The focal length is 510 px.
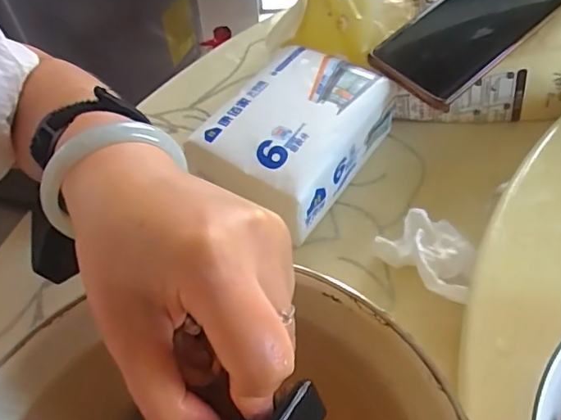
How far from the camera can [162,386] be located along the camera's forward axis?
0.186 metres

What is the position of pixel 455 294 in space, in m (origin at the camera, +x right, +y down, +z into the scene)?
(0.104, 0.050, 0.303)

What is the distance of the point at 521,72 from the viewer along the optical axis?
1.180ft

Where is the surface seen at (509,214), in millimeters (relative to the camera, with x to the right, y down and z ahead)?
(139, 2, 305)

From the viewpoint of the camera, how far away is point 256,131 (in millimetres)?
327

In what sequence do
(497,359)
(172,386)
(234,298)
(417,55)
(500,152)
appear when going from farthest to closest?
(500,152) → (417,55) → (497,359) → (172,386) → (234,298)

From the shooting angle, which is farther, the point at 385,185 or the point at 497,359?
the point at 385,185

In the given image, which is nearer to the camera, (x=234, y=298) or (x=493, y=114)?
(x=234, y=298)

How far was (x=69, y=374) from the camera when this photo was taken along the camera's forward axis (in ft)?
0.790

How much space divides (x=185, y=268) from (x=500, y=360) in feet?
0.565

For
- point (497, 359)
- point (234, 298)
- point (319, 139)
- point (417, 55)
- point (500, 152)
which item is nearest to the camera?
point (234, 298)

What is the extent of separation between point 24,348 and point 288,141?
0.596 feet

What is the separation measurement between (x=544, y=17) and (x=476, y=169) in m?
0.127

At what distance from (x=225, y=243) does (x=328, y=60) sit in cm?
23.8

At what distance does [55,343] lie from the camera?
239 mm

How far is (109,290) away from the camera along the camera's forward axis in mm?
188

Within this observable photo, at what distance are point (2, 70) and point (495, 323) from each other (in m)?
0.311

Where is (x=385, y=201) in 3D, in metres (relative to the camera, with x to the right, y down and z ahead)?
(0.076, -0.006, 0.366)

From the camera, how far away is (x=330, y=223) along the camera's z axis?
35.7cm

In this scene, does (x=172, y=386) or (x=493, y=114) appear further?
(x=493, y=114)

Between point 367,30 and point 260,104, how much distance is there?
0.110m

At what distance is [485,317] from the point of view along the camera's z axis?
26.9 cm

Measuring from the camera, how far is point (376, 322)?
227 millimetres
